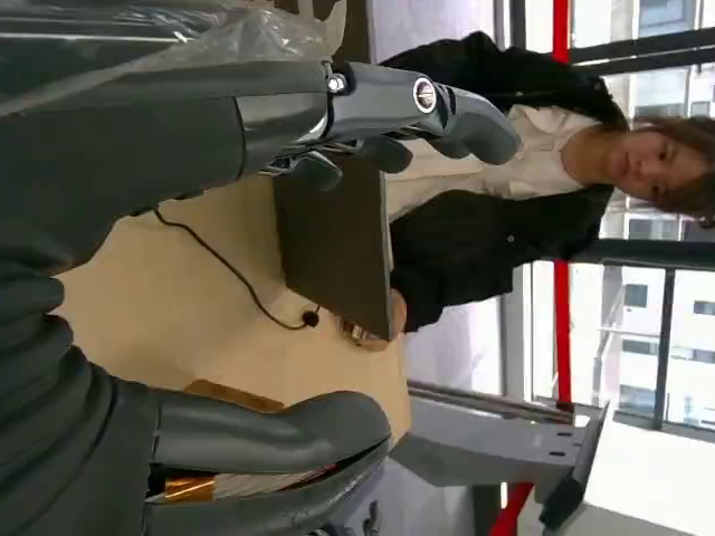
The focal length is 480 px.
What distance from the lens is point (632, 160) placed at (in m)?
0.704

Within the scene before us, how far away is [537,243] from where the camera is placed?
0.823 m

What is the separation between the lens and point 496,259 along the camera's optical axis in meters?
0.852

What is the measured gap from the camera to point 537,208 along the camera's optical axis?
812 mm

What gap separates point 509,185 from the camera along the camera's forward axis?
818mm

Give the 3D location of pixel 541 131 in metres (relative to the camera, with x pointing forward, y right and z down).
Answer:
(0.783, 0.310, -0.231)

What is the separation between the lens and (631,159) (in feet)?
2.313

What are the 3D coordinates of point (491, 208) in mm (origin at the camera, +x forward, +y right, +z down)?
(833, 238, -106)

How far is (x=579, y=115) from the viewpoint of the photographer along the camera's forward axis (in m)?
0.771

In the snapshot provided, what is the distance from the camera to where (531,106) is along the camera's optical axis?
2.597 ft

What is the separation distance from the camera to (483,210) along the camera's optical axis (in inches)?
32.85
